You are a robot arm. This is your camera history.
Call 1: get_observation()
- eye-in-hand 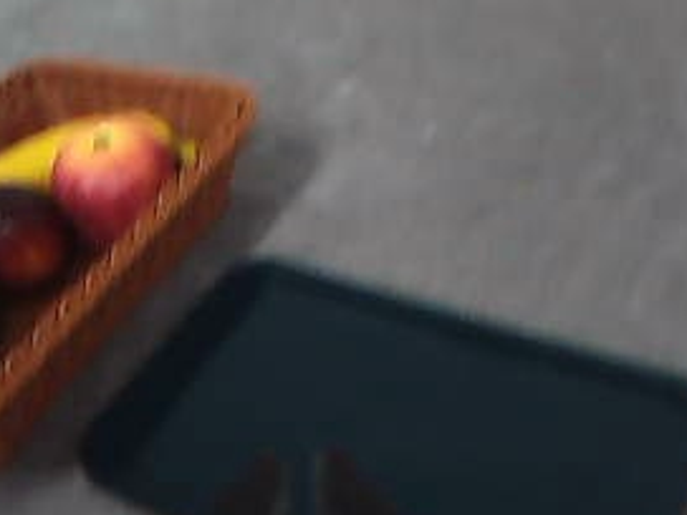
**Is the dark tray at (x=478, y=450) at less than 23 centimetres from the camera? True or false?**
False.

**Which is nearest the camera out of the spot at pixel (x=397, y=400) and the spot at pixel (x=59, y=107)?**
The spot at pixel (x=397, y=400).

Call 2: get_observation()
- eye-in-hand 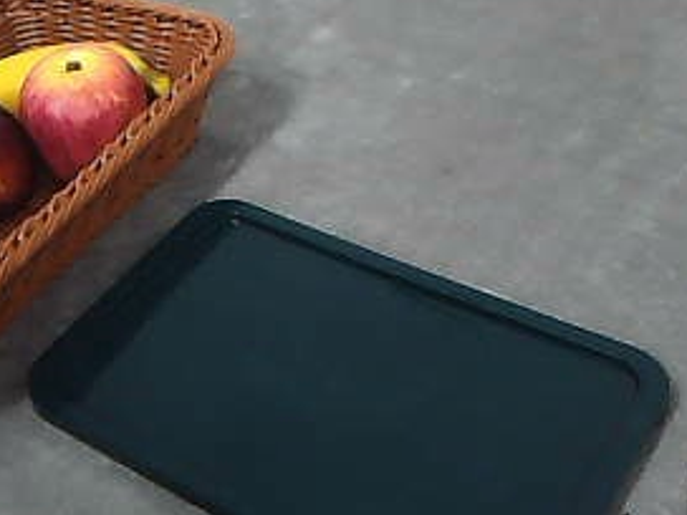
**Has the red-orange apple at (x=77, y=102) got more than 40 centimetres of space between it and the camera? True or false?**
True.

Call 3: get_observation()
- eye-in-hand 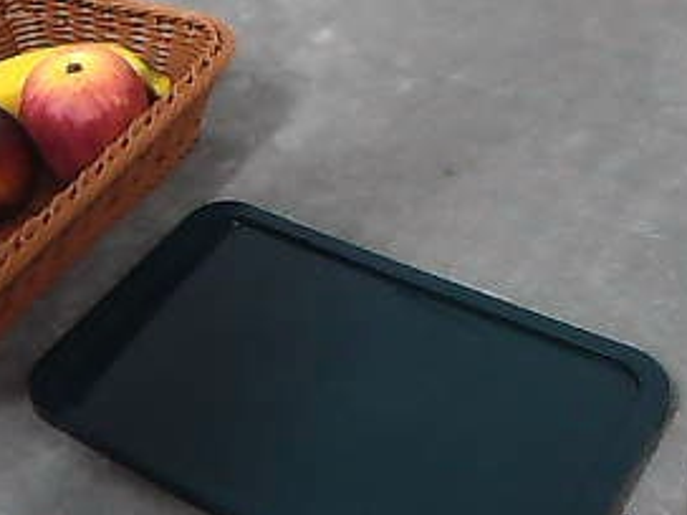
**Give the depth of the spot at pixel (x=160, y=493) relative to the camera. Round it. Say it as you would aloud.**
Forty-nine centimetres.

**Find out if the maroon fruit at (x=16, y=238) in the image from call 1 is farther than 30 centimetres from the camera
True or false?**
True.

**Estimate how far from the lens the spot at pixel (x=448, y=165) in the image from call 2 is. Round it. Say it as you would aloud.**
Sixty-four centimetres.

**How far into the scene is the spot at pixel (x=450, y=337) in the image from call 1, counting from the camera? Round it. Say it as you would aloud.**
Fifty-six centimetres.

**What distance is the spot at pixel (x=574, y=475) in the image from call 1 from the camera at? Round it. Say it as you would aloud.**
Forty-nine centimetres.

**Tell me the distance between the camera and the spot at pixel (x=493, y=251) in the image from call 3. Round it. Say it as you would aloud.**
Fifty-nine centimetres.

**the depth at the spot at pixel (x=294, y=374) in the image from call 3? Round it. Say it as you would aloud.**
Fifty-three centimetres.

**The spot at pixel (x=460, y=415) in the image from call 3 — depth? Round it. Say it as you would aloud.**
Fifty-one centimetres.

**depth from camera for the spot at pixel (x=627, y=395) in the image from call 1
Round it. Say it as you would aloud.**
Fifty-two centimetres.

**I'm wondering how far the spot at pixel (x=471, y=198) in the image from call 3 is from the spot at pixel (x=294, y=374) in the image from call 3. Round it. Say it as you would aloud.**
Fifteen centimetres.

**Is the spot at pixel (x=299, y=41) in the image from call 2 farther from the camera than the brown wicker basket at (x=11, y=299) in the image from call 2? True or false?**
True.

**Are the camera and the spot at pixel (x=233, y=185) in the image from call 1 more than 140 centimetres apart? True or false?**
False.

